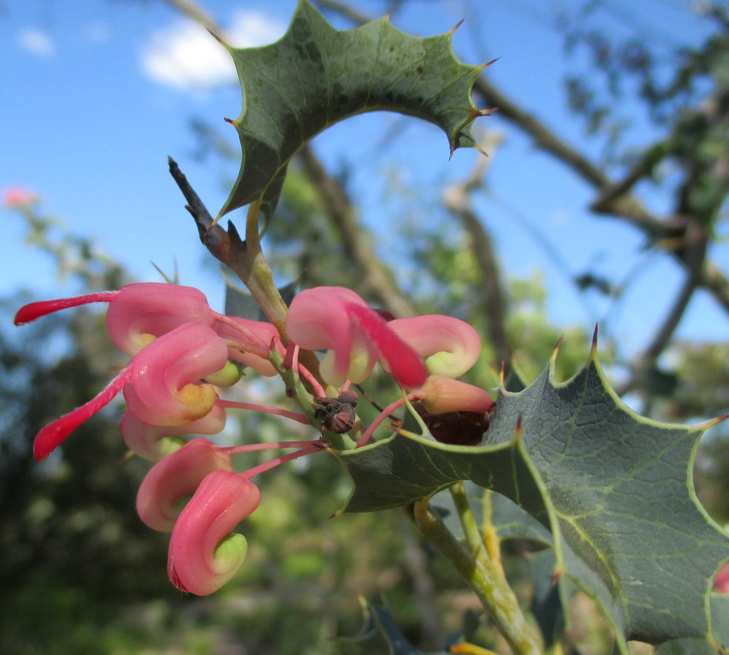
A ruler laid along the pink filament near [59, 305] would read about 1.1 cm.
